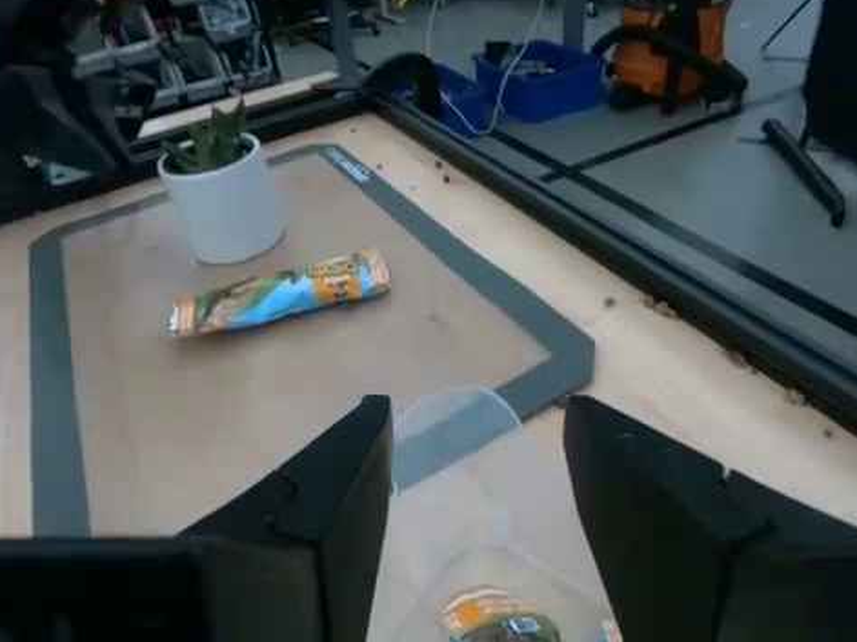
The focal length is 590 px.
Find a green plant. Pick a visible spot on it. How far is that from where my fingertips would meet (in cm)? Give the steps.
Where the fingertips would meet: at (481, 420), depth ≈ 10.9 cm
Green plant: at (221, 150), depth ≈ 41.9 cm
Ahead = object depth − fingertip depth = 41.9 − 10.9 = 31.0 cm
Right of the fingertips ≈ -15.5 cm
Down from the fingertips ≈ -13.9 cm
Straight-line distance = √(ahead² + right² + down²) = √(31.0² + (-15.5)² + (-13.9)²) = 37.3 cm
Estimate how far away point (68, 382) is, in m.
0.36
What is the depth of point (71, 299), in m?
0.43
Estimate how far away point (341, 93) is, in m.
0.66
